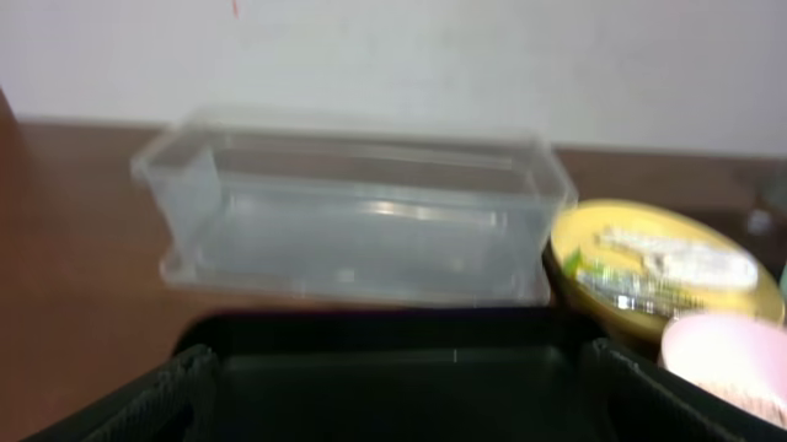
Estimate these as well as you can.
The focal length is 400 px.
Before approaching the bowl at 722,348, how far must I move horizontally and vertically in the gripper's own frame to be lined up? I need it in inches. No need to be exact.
9 in right and 5 in down.

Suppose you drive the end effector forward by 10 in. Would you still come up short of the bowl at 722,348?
No.

